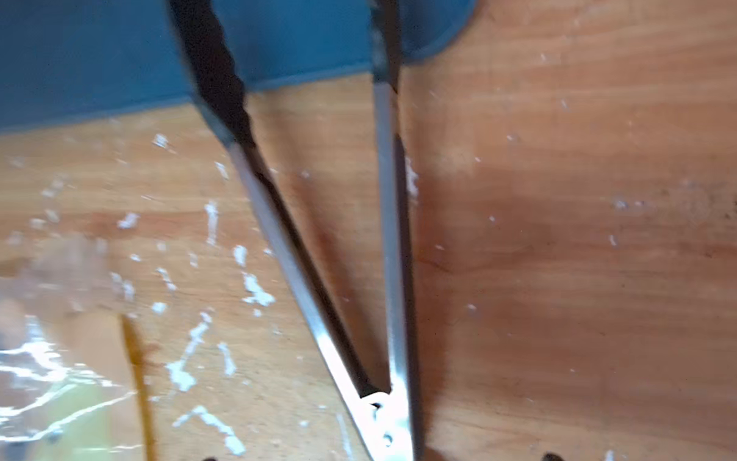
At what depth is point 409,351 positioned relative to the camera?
0.16m

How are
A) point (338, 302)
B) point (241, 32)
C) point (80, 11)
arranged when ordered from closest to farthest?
point (338, 302), point (241, 32), point (80, 11)

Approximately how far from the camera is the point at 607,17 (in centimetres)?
18.0

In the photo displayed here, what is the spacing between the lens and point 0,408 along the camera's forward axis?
228 mm

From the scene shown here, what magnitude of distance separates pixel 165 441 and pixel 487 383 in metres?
0.16

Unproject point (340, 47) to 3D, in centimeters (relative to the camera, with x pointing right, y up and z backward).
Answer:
(-1.4, 8.4, -20.8)

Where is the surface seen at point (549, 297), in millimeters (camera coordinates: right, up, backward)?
(75, -26, -167)

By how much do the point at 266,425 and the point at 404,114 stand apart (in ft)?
0.49

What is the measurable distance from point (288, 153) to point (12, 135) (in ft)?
0.61

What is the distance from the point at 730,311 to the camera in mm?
149

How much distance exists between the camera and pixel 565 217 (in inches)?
6.71

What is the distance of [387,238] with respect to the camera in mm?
158

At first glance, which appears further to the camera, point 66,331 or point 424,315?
point 66,331

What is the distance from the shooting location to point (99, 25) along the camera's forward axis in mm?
251

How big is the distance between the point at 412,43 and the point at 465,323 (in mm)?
124

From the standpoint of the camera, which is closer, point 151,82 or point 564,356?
point 564,356

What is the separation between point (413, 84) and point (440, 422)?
144mm

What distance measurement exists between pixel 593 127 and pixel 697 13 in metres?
0.06

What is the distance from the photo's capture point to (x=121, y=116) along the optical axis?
242mm

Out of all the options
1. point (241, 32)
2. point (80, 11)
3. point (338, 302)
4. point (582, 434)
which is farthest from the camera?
point (80, 11)

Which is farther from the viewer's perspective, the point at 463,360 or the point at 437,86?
the point at 437,86

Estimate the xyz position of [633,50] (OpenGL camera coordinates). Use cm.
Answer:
(11.4, 7.2, -17.4)

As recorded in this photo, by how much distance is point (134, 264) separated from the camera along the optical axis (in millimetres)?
223
